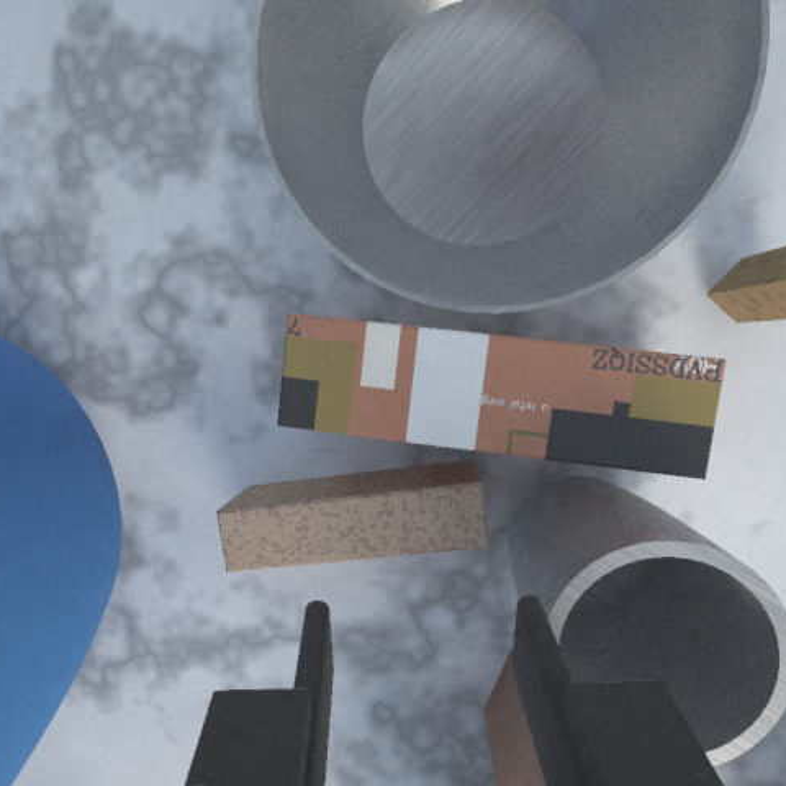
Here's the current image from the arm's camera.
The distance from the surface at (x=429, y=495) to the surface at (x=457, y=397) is 3.5 centimeters.
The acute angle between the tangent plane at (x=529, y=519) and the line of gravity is 4°.
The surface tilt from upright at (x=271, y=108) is 16°.
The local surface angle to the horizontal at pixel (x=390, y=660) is 0°.
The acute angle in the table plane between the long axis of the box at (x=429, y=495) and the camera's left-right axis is 8°.
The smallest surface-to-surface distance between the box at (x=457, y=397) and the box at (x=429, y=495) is 1.2 centimeters.
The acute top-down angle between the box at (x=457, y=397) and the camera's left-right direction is 6°.
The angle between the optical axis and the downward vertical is 6°.
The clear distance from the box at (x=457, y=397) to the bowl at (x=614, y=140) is 0.5 centimeters.
